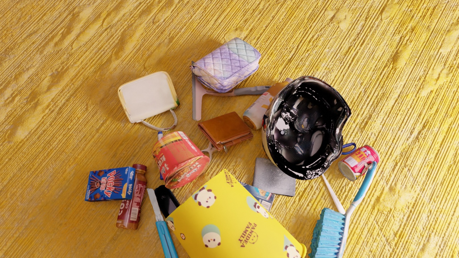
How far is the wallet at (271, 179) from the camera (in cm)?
92.7
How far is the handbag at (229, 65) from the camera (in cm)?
100.3
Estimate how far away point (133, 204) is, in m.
0.88
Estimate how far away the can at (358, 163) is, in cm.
90.6
